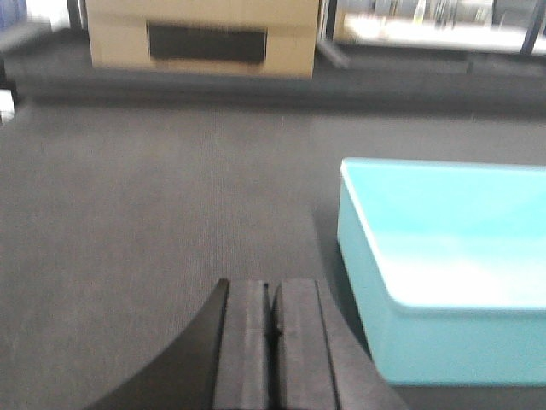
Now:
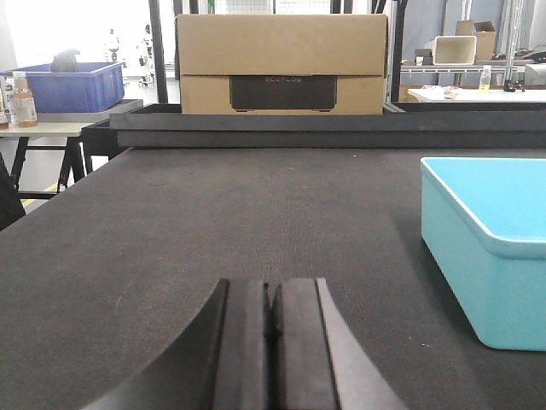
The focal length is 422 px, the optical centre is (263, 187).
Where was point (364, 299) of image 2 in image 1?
hidden
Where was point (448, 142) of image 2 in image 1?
[374, 107]
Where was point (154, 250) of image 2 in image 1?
[57, 264]
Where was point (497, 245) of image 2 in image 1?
[400, 309]
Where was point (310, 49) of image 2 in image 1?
out of view
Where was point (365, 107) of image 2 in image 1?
[295, 66]
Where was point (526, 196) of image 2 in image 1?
[436, 202]
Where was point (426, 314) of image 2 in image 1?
hidden
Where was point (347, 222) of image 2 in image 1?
[268, 219]
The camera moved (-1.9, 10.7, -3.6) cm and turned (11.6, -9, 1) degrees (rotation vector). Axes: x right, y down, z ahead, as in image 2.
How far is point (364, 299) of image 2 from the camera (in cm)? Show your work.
In image 1: hidden, so can't triangulate
Estimated depth ≈ 40.7 cm
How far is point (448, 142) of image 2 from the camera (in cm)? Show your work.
In image 1: (374, 107)
Lens distortion: small
With the camera's turn undone = (374, 107) rotated by (-11.6, 9, -1) degrees = (445, 189)
Shift in y = 189 − 142 = 47 px
Pixels from centre = 189 − 187 = 2 px
Depth = (focal length × move down − pixels from centre × move ahead) ÷ shift = (422 × 10.7 − 2 × (-3.6)) ÷ 47 = (4515.4 − (-7.2)) ÷ 47 = 4522.6 ÷ 47 = 96.2 cm
